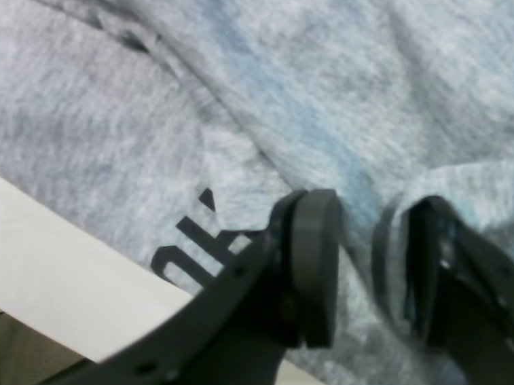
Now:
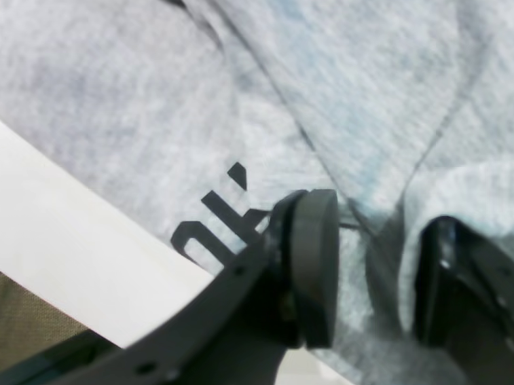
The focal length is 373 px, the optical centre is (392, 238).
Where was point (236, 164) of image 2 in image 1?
[206, 190]
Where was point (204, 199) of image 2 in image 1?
[178, 225]
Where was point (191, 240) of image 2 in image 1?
[169, 264]
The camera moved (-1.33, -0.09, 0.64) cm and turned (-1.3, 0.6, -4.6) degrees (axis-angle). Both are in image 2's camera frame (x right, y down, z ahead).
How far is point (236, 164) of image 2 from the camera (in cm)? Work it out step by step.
In image 1: (206, 190)
Lens distortion: small
Corrected for the turn = (206, 190) rotated by (1.3, -0.6, 4.6) degrees = (205, 166)
Parallax in x = 205 - 236 = -31 px
Pixels from centre = 205 - 392 = -187 px
Depth = (focal length * move right - pixels from centre * move ahead) / parallax = (373 * (-1.33) - (-187) * 0.64) / (-31) = (-496.09 - (-119.68)) / (-31) = -376.41 / (-31) = 12.1 cm
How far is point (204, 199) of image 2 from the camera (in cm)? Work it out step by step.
In image 1: (178, 225)
Lens distortion: small
Corrected for the turn = (178, 225) rotated by (1.3, -0.6, 4.6) degrees = (175, 199)
Parallax in x = 175 - 204 = -29 px
Pixels from centre = 175 - 392 = -217 px
Depth = (focal length * move right - pixels from centre * move ahead) / parallax = (373 * (-1.33) - (-217) * 0.64) / (-29) = (-496.09 - (-138.88)) / (-29) = -357.21 / (-29) = 12.3 cm
